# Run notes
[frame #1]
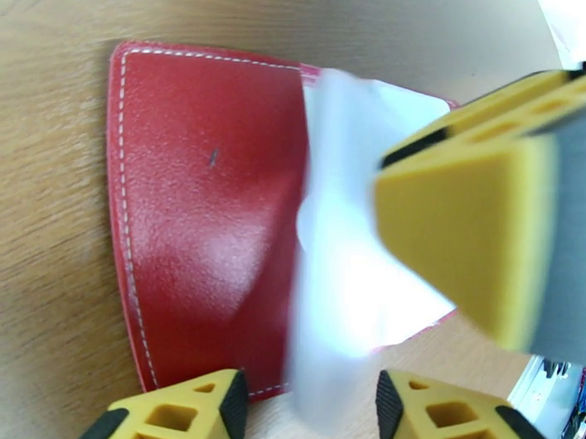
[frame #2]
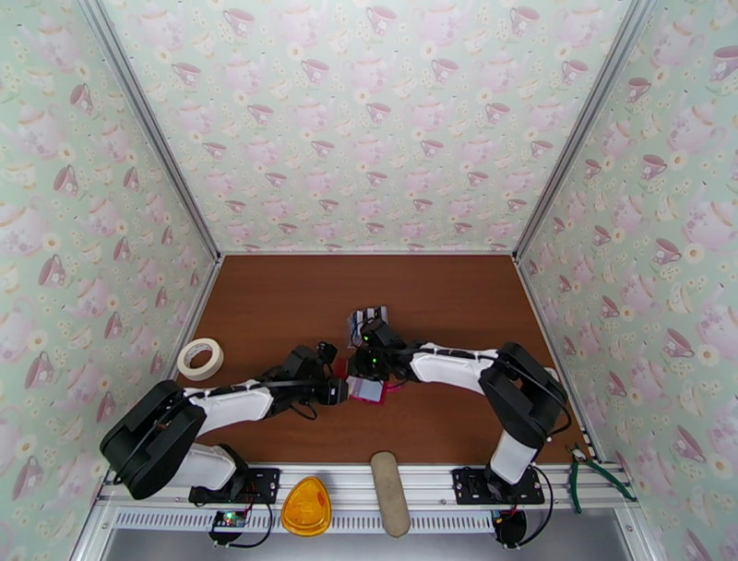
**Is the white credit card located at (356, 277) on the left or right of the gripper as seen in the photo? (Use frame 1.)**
Right.

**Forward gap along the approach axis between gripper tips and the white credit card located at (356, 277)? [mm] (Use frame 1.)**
About 31 millimetres.

